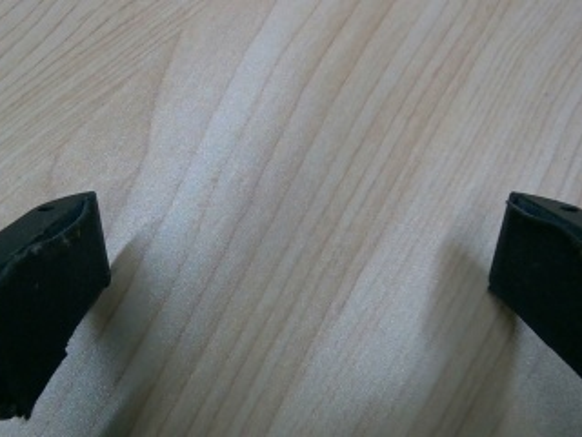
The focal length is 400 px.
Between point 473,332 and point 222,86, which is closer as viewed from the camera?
point 473,332

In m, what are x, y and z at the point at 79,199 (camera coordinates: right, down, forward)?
(-0.043, -0.004, 0.077)

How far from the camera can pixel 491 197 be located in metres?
0.107

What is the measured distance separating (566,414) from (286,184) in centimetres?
8.1

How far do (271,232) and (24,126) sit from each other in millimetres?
77

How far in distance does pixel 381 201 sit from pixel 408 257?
0.64 inches

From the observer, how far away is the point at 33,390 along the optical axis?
0.059 metres

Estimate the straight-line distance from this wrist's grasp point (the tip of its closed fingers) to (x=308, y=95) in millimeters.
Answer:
33

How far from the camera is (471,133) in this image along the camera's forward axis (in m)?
0.114

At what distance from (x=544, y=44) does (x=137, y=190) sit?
133 millimetres

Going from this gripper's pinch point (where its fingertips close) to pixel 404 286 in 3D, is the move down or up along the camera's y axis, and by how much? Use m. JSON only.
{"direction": "down", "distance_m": 0.021}

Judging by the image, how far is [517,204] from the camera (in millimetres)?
81

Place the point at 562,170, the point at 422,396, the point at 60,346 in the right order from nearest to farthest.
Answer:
the point at 60,346 → the point at 422,396 → the point at 562,170

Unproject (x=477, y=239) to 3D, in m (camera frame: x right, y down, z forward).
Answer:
(0.047, 0.005, 0.102)

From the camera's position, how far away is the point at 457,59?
0.125 m

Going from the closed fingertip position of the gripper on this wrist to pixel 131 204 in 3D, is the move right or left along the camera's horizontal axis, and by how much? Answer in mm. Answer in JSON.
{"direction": "left", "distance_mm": 41}

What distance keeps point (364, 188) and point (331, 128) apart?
0.020 m

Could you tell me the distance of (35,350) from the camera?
0.060 m

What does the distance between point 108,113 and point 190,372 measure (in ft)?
0.246

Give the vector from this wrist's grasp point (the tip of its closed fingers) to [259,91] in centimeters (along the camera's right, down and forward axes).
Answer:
(-0.9, -3.3, 0.8)

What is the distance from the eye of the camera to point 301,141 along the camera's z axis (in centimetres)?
11.0

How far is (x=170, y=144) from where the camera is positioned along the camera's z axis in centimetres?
10.8

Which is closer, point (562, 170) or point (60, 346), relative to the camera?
point (60, 346)

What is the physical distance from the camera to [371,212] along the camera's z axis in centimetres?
10.3

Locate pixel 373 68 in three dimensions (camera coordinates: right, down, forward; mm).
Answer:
(25, -46, 122)

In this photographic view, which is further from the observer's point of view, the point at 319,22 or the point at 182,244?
the point at 319,22

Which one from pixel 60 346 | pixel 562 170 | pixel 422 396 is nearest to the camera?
pixel 60 346
